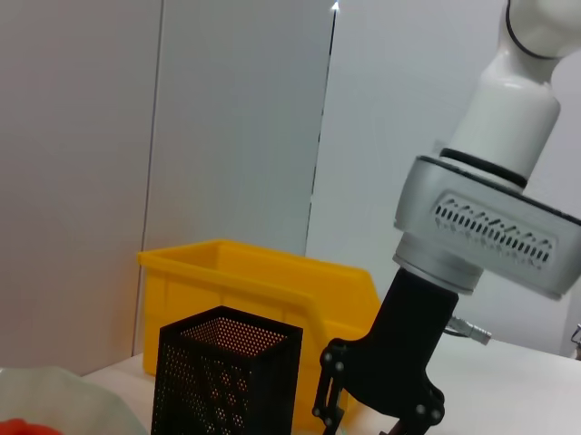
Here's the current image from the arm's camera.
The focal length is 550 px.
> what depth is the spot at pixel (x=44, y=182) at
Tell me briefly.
The depth is 45.1 centimetres.
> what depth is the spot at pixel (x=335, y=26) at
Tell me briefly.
The depth is 88.3 centimetres.
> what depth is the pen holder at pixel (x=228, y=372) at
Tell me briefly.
The depth is 33.6 centimetres.
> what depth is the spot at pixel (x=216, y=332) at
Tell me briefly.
The depth is 41.9 centimetres.
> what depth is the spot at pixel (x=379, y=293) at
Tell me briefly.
The depth is 88.4 centimetres.
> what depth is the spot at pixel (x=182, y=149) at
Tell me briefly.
The depth is 59.9 centimetres.
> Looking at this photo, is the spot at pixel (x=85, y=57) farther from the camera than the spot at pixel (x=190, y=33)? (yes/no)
No
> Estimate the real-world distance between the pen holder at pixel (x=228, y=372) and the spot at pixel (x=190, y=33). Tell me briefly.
I get 38.3 centimetres.
